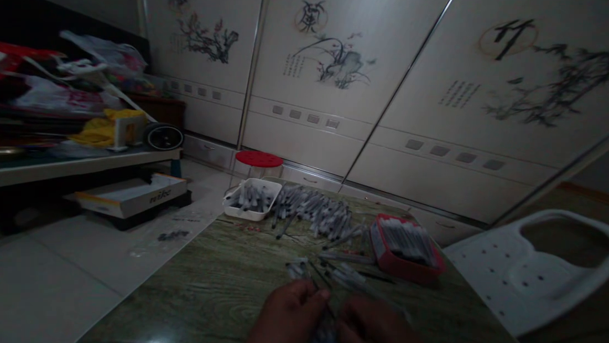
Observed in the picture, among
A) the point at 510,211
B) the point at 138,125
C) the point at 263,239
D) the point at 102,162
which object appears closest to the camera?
the point at 263,239

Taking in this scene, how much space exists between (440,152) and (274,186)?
1.074 m

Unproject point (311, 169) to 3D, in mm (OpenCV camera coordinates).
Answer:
(55, -25, 1418)

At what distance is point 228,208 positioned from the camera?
1.529 feet

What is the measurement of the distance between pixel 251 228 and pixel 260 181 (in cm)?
23.1

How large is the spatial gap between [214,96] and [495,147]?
2008 mm

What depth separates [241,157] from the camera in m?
1.157

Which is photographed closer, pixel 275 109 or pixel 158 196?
pixel 158 196

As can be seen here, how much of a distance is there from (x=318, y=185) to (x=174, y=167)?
104.2cm

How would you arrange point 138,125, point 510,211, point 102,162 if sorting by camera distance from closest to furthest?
1. point 102,162
2. point 138,125
3. point 510,211

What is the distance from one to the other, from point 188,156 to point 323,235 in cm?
199.2

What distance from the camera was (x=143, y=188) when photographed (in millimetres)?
1163

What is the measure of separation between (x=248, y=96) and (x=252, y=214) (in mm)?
1304

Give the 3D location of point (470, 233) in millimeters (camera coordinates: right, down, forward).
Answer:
(1225, 609, 1310)

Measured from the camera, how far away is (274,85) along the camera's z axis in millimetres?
1268

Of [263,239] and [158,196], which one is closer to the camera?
[263,239]

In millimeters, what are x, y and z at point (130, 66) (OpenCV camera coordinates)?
(-1172, -940, 1190)

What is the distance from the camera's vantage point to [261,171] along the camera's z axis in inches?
60.11

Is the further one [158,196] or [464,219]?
[464,219]

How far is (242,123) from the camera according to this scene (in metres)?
1.482

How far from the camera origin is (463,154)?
1066mm

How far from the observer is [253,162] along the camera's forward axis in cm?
112.4

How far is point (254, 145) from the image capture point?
1535 mm
